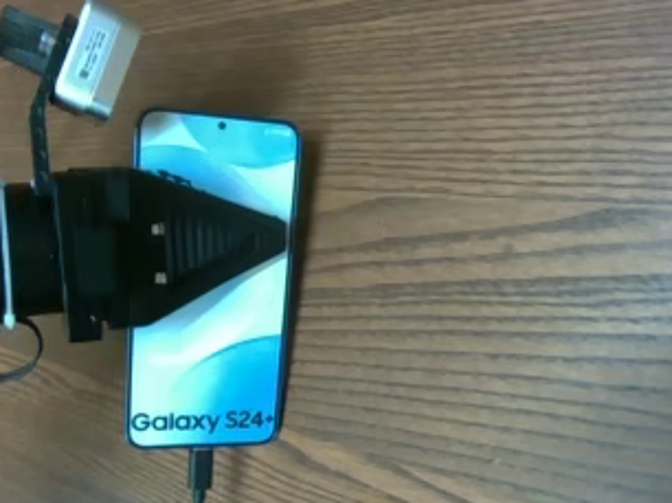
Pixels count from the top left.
The camera is separated from the phone by 342mm.
The real-world length of the silver connector at (108, 31) comes to approximately 41mm.
